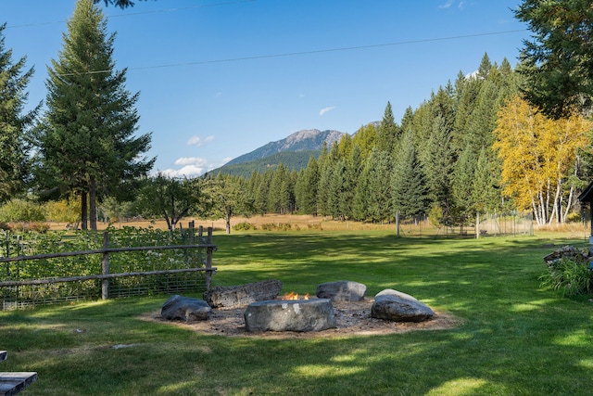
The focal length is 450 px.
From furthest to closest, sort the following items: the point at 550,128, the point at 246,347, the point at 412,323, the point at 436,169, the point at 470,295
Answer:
1. the point at 436,169
2. the point at 550,128
3. the point at 470,295
4. the point at 412,323
5. the point at 246,347

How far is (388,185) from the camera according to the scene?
72.6 m

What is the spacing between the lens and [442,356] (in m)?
6.48

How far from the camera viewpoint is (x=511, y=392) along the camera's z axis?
200 inches

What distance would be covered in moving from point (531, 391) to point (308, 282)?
9.65 m

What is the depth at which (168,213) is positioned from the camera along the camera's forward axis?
33.7m

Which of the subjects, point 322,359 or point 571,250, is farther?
point 571,250

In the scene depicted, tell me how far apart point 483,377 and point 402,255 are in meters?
19.0

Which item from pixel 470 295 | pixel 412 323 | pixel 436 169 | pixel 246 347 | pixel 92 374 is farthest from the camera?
pixel 436 169

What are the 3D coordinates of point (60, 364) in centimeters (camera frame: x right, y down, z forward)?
(-317, 224, 600)

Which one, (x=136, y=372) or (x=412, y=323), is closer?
(x=136, y=372)

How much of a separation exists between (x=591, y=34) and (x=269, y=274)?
13609mm

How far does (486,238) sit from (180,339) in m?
32.8

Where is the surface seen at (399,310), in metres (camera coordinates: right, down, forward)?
(1.97, 2.14, 8.54)

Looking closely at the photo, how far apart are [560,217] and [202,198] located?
3403cm

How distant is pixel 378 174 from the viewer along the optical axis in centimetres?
7362

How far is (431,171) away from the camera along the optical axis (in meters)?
65.6

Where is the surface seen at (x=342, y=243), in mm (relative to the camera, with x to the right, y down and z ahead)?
(3628, 3591, 35344)

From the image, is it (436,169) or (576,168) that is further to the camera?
(436,169)

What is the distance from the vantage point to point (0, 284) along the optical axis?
1014cm

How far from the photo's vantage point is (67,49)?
111ft

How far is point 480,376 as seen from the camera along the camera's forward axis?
5.61m

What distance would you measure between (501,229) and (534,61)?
2494 cm
